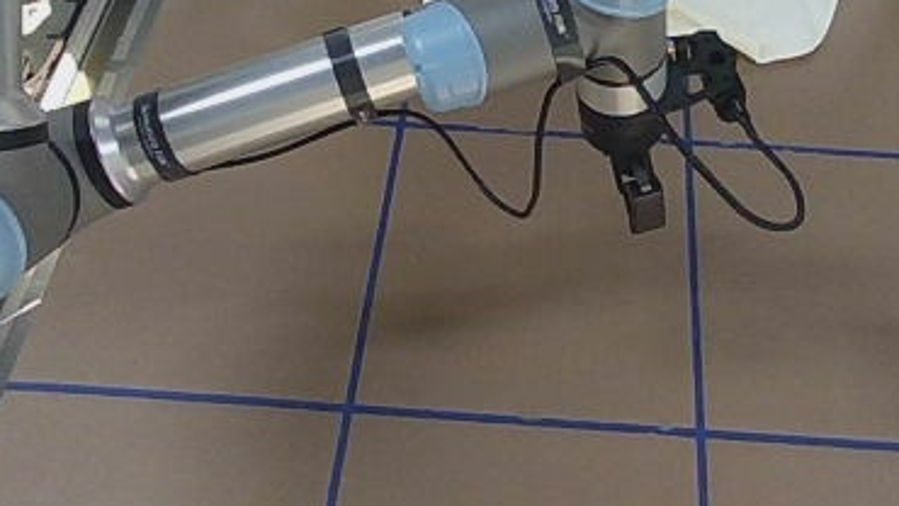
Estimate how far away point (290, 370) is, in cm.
104.4
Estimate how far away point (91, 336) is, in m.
1.066
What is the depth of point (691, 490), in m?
0.969
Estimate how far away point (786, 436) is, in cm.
100.2
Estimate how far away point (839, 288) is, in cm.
111.3
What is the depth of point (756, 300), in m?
1.097
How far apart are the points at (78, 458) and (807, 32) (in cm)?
110.9
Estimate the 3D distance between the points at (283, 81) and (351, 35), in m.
0.068
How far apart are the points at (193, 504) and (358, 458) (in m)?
0.178
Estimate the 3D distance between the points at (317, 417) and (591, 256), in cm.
38.0
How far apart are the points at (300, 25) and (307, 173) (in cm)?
27.7
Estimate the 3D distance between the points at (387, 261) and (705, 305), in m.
0.398
